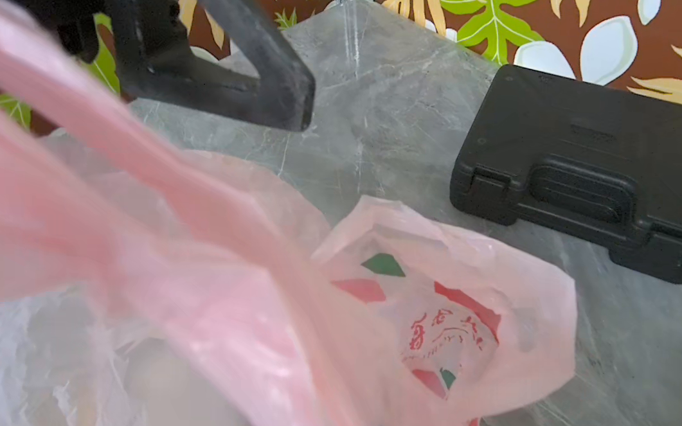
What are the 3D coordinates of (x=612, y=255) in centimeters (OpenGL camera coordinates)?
(25.8, -3.8, -39.2)

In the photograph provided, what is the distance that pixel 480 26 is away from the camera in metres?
0.644

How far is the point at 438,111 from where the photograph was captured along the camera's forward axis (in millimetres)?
561

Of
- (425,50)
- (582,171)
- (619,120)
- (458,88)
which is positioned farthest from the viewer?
(425,50)

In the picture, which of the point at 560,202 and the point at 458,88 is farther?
the point at 458,88

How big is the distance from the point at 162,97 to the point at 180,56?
14 millimetres

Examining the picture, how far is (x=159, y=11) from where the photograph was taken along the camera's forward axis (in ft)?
0.432

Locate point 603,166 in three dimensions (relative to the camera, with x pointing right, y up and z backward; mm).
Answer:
(248, 41, -390)

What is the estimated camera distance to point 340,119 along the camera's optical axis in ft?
1.849

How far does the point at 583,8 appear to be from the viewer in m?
0.510

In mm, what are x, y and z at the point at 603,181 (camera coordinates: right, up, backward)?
(247, 27, -387)

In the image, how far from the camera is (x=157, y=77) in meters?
0.136

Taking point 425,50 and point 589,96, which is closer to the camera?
point 589,96

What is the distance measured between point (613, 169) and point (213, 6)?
40.1cm

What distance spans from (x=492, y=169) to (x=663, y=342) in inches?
7.85

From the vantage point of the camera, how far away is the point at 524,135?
1.387ft

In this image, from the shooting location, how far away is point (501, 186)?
397mm

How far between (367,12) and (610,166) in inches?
19.71

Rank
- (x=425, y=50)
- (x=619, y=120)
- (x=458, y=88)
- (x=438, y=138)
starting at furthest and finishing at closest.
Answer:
(x=425, y=50)
(x=458, y=88)
(x=438, y=138)
(x=619, y=120)

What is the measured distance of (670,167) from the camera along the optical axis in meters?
0.382

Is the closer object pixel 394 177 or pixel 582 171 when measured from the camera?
pixel 582 171

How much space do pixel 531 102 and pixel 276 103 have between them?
0.417 meters

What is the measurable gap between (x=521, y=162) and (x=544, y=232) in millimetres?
77
